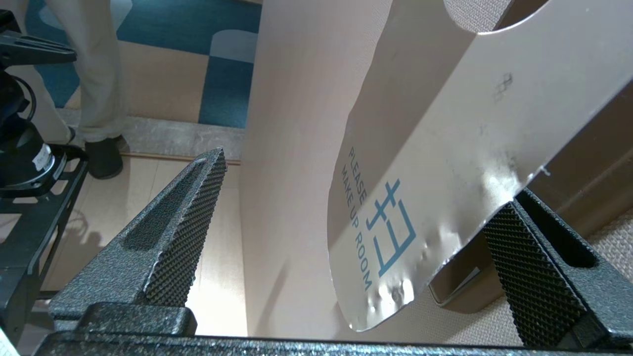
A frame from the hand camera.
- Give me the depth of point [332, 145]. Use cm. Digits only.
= 32.6
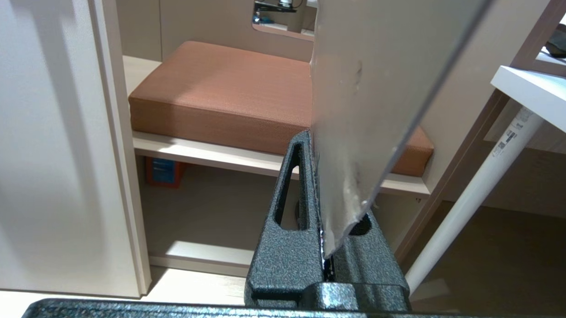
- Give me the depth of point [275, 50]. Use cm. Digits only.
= 98.0
